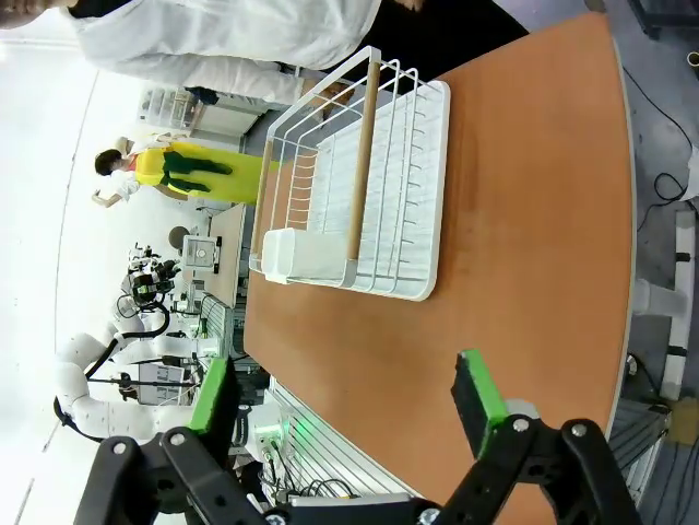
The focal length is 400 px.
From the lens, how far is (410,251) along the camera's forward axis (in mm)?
568

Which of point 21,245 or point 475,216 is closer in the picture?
point 475,216

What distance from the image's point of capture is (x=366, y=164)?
1.435 ft

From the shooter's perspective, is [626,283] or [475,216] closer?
[626,283]

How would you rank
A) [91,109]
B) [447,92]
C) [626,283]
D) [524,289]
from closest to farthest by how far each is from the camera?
1. [626,283]
2. [524,289]
3. [447,92]
4. [91,109]

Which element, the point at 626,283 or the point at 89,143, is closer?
the point at 626,283

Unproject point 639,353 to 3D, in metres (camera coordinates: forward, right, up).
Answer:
(0.921, 0.847, -0.245)

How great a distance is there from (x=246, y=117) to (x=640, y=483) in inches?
181.01

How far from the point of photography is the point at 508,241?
417mm

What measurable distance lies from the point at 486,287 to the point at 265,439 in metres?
0.929

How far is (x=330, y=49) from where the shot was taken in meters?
0.733

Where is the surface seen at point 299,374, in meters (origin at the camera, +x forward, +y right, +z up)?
(0.871, -0.114, -0.236)

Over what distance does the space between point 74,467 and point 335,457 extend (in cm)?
364.4

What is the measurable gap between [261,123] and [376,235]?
4.094 metres

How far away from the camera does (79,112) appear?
10.758 ft

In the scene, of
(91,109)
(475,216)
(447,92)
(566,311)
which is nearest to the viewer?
(566,311)

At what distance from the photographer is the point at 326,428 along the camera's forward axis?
93.2 centimetres

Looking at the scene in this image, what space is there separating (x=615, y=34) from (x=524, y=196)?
48.82 inches

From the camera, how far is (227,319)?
8.402 feet

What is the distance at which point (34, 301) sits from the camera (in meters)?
3.114

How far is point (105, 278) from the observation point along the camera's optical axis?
11.601 ft

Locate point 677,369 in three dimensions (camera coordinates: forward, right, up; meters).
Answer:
(0.789, 0.896, -0.271)

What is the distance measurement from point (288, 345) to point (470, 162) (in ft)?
2.117
